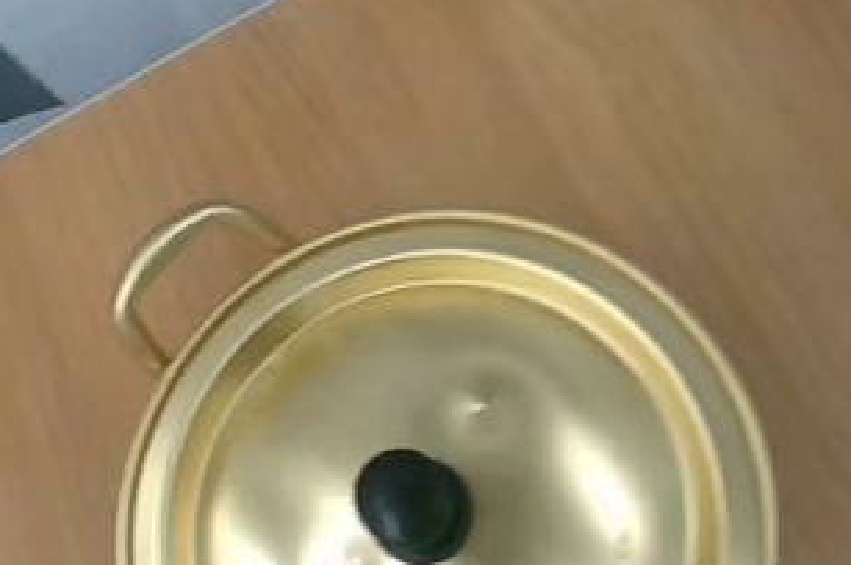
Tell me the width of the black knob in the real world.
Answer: Something like 0.030 m.
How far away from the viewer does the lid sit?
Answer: 0.284 m.
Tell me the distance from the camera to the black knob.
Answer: Depth: 0.253 m.
